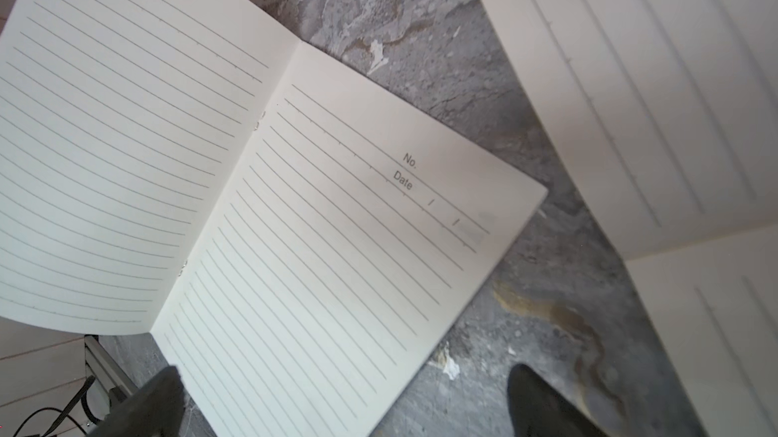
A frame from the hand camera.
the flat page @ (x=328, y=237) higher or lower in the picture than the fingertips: higher
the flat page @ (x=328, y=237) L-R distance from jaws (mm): left 11
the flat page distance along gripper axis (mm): 79
